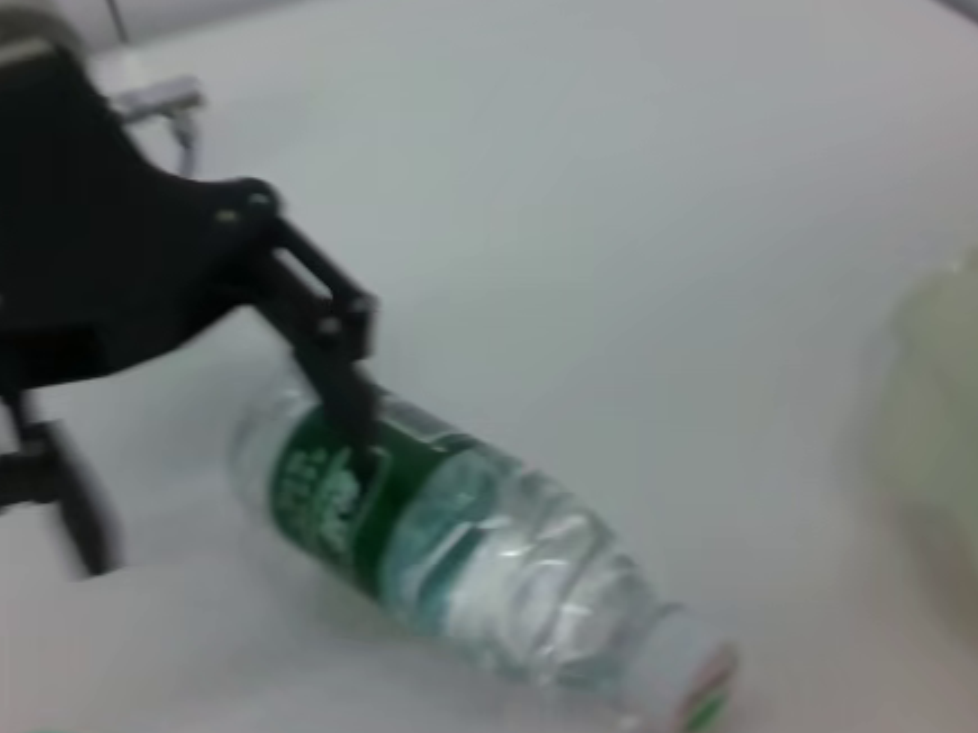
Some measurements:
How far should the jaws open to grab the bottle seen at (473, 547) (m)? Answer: About 0.056 m.
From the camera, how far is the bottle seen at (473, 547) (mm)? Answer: I'd say 389 mm.
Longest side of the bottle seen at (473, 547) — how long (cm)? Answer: Around 17.7 cm, longest side.
